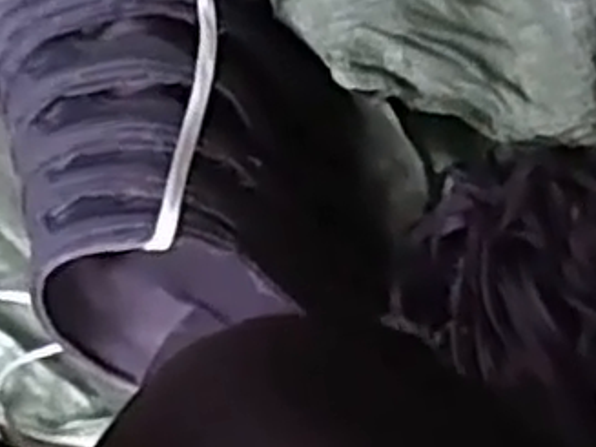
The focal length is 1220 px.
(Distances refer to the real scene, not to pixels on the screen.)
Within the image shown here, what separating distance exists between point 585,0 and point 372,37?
0.125m

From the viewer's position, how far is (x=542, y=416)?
25.48 inches

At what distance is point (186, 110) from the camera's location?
702mm

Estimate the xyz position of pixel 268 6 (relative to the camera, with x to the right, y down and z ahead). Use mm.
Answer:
(-19, -140, 791)

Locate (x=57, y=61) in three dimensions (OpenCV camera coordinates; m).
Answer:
(-0.145, -0.098, 0.754)

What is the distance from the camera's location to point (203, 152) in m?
0.691

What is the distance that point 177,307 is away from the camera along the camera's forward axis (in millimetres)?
778

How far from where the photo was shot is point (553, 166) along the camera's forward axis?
69.5 centimetres

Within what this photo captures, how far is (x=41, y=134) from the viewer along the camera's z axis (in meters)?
0.738

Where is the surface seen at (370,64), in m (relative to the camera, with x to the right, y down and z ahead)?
(0.042, -0.091, 0.699)

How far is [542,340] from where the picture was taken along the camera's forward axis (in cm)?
65.2

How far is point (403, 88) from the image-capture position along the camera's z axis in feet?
2.311

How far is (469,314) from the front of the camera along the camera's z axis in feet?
2.191
